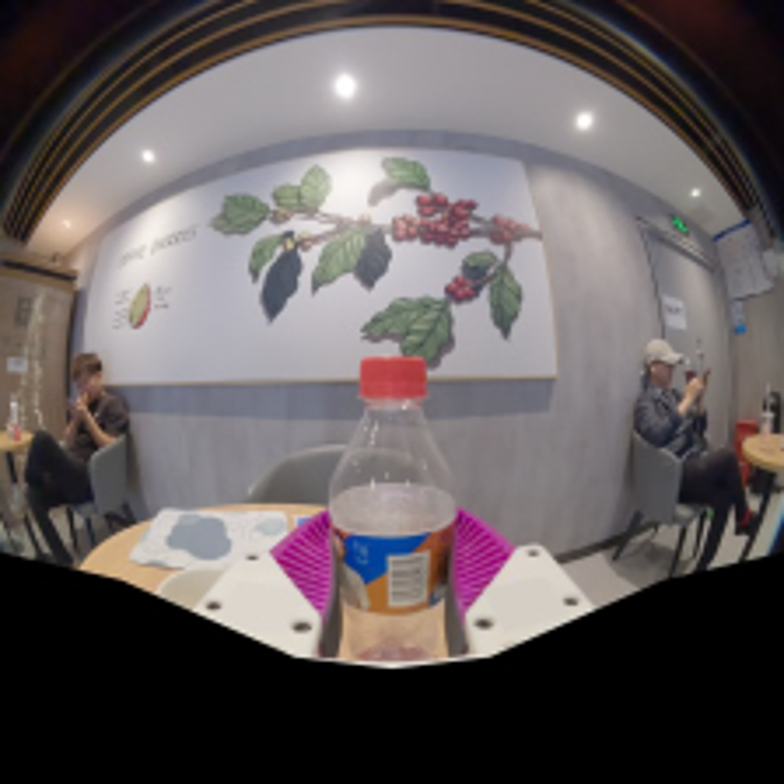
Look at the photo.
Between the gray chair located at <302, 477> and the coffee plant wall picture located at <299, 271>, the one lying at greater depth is the coffee plant wall picture.
